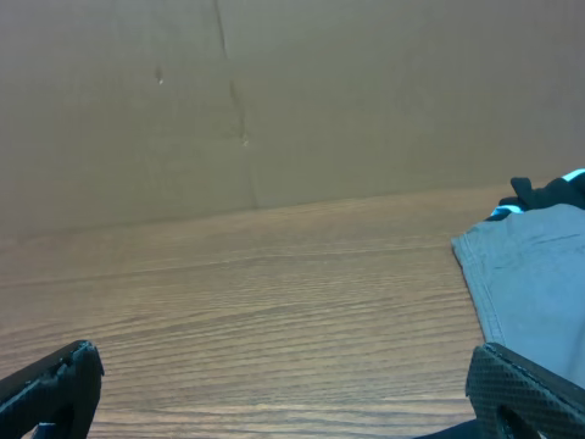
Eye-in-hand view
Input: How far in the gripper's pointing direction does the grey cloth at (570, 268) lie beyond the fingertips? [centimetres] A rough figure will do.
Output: 24cm
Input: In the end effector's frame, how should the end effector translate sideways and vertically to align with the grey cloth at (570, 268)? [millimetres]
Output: Right: 265mm and down: 123mm
